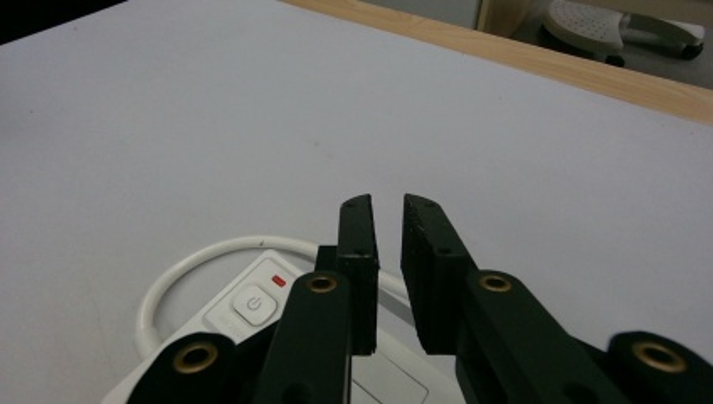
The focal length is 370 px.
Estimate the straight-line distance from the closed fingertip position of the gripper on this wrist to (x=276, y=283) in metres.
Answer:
0.067

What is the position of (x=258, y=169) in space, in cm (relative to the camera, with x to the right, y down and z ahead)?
(-6.4, -2.1, 24.1)

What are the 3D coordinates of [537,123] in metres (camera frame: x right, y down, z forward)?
(0.132, -0.057, 0.264)

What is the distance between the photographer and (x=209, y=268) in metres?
0.191

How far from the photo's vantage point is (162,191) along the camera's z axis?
0.230m

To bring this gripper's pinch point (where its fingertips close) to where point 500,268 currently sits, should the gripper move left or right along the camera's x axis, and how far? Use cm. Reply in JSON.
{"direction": "right", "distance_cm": 6.5}

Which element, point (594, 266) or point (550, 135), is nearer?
point (594, 266)

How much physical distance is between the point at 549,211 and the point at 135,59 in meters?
0.378

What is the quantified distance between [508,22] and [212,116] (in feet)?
5.230

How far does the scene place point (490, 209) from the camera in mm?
212

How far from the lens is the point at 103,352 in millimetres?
164

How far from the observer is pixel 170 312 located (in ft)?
0.577

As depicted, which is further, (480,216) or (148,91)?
(148,91)

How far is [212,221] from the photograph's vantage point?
0.698 feet

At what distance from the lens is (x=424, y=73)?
0.314m

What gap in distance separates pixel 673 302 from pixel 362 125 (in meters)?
0.203

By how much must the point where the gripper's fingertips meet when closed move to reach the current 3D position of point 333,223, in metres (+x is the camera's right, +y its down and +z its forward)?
(-0.021, 0.006, 0.097)

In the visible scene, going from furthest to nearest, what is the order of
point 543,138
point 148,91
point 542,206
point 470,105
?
point 148,91 → point 470,105 → point 543,138 → point 542,206

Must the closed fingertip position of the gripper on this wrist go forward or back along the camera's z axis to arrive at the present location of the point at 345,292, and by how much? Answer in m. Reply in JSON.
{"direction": "back", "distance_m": 0.044}

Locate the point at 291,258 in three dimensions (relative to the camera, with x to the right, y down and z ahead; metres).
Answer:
(-0.034, 0.030, 0.191)

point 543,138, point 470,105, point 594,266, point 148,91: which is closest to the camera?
point 594,266

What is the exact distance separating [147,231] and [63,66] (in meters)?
0.254

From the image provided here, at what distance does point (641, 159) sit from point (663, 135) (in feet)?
0.117

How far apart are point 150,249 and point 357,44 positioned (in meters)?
0.260

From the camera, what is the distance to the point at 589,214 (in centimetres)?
20.8

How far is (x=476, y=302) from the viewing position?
0.066 meters
